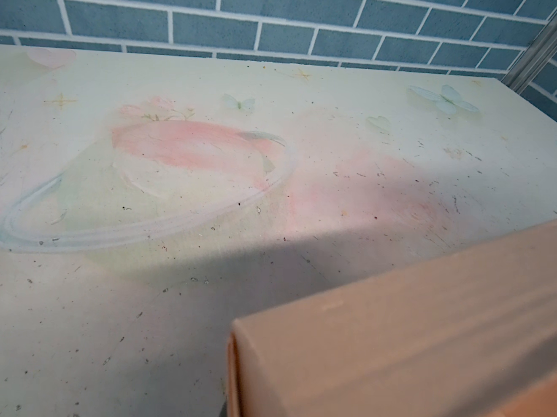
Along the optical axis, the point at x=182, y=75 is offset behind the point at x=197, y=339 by 0.199m.
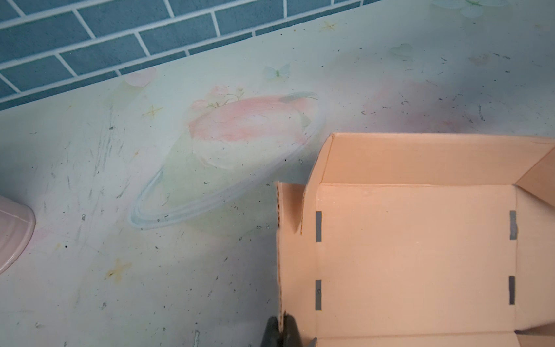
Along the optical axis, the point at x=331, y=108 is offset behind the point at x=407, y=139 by 0.176m.
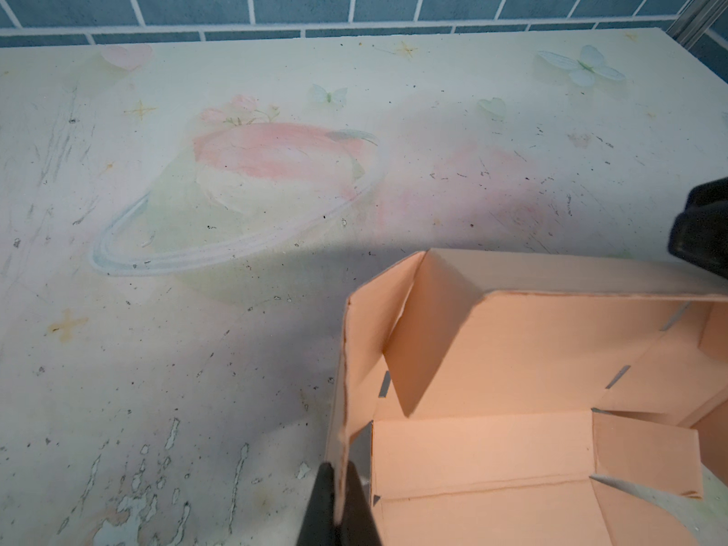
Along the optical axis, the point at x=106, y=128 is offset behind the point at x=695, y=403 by 0.084m.
